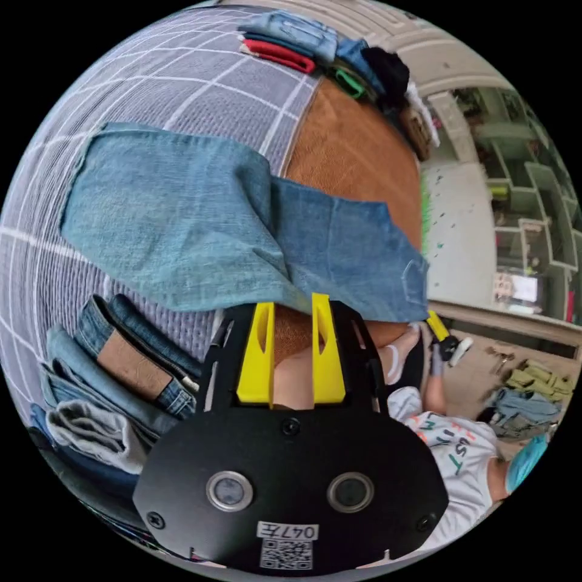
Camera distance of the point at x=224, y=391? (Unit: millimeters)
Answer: 61
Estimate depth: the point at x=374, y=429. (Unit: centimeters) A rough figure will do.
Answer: 4
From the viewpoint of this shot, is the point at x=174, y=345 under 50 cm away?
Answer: yes
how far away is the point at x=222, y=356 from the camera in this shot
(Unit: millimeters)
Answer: 74
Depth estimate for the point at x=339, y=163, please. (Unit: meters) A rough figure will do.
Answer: 0.35
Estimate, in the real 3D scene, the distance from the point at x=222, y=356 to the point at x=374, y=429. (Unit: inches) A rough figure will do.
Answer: 3
